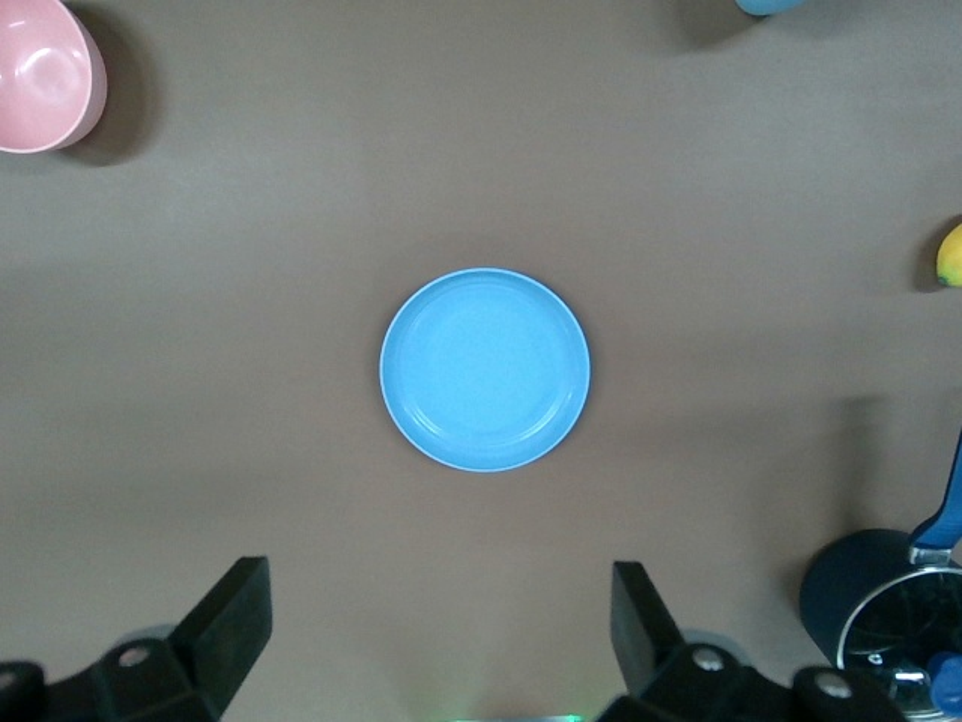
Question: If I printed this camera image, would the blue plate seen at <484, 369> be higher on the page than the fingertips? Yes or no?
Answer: Yes.

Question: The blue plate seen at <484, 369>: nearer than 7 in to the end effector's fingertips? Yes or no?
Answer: No.

